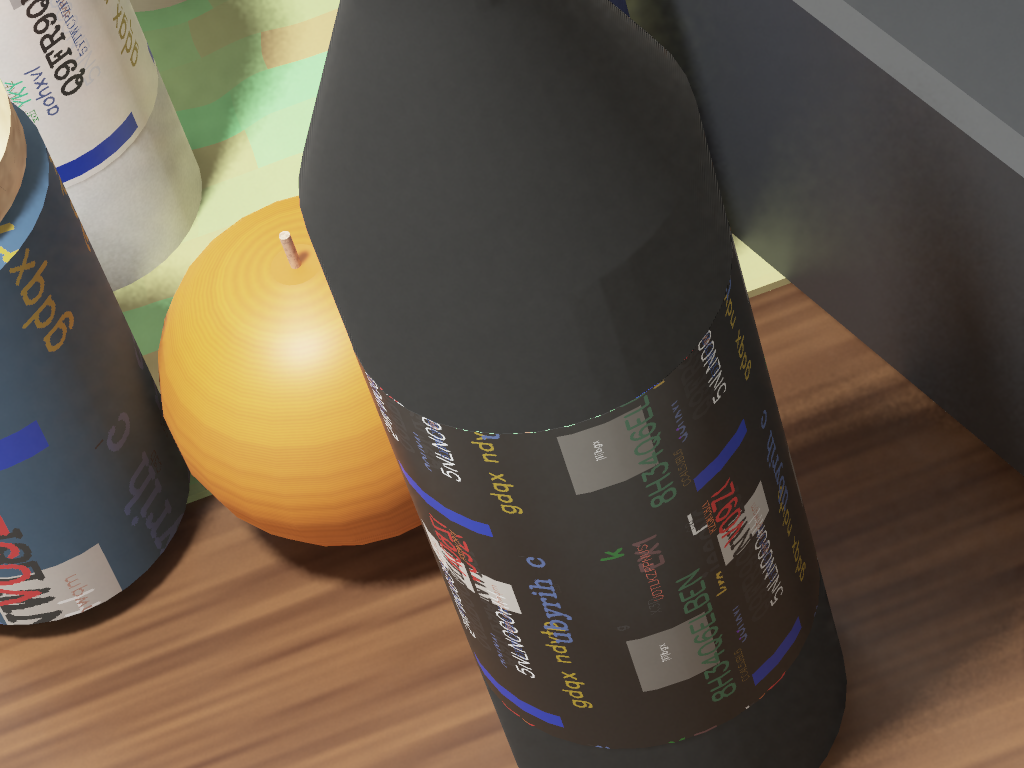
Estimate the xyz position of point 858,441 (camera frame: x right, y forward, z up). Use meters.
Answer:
(0.079, 0.915, -0.013)

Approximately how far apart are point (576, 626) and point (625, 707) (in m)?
0.030

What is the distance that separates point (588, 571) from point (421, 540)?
0.492 feet

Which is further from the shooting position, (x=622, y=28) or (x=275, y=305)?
(x=275, y=305)

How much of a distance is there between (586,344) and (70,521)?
0.209 m

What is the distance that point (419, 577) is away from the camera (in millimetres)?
918

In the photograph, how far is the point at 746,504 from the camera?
78.9 cm

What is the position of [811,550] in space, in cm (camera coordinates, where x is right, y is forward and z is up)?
(6.3, 83.6, -3.5)

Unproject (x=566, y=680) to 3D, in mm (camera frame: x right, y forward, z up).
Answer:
(11, 812, -60)

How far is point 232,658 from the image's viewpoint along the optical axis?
91.5 centimetres

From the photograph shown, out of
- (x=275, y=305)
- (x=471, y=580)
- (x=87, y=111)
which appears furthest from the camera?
(x=87, y=111)

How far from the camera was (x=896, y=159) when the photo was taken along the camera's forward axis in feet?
2.762

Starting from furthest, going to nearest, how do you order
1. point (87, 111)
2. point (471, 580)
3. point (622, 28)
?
1. point (87, 111)
2. point (471, 580)
3. point (622, 28)

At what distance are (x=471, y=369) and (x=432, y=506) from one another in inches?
2.37

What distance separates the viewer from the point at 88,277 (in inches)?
34.44

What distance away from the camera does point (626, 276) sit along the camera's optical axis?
72.0cm

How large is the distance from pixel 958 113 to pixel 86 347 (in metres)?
0.202

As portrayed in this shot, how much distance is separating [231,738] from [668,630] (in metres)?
0.144

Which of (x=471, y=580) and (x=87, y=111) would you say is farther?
(x=87, y=111)

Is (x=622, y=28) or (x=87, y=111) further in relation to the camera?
(x=87, y=111)

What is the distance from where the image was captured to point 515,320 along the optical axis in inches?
28.28

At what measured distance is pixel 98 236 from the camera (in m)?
0.973

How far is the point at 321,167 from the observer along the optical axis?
726 mm
